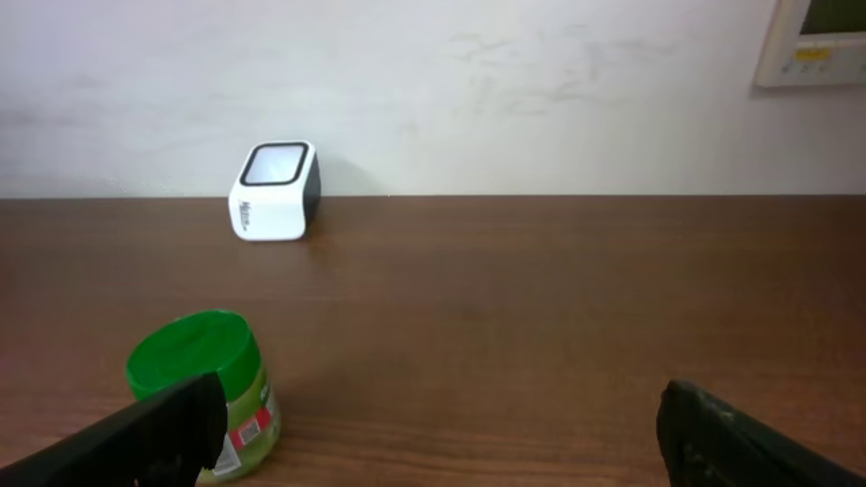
The jar at (199, 345) doesn't move. Which direction in the frame, up or down, does the barcode at (251, 432) have to travel to reach it?
up
Which lateral direction in the image, right or left, should the barcode at (251, 432) be shifted to align with the gripper?
right
Which side of the jar at (199, 345) are the jaws on in the picture, left or right?
right
